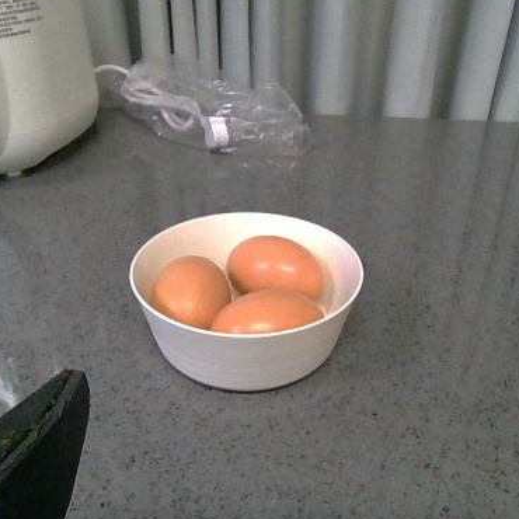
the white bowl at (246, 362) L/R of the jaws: Left
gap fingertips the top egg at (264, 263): 8.1 inches
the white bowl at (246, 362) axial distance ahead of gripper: 4.6 inches
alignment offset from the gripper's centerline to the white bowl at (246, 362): Left by 0.6 inches and down by 3.7 inches
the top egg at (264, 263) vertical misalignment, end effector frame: Down by 3.2 inches
